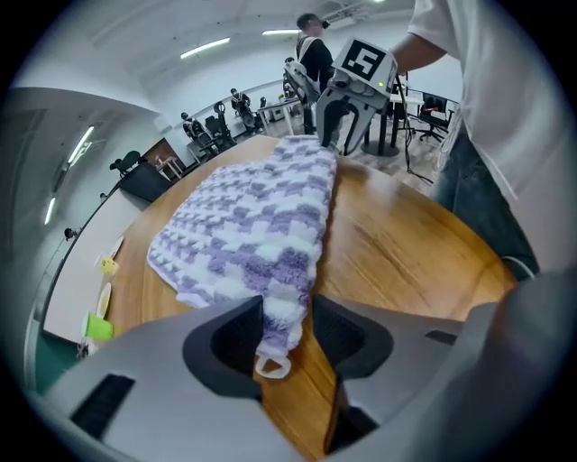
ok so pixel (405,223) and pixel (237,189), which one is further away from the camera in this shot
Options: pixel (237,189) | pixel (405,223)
pixel (237,189)
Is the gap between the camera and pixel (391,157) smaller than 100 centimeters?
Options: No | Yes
No
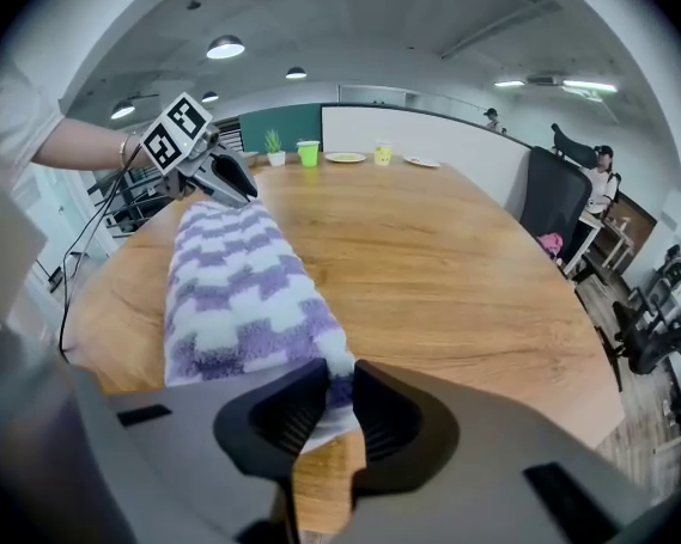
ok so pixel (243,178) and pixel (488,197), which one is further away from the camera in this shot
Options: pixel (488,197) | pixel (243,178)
pixel (488,197)
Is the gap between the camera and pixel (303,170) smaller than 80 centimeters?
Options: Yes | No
Yes
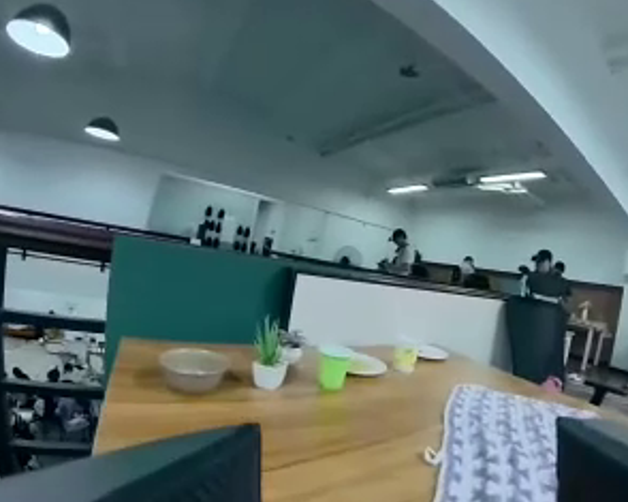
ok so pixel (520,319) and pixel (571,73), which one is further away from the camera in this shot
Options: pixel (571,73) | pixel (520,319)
pixel (571,73)
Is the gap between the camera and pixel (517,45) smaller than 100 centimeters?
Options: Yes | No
No
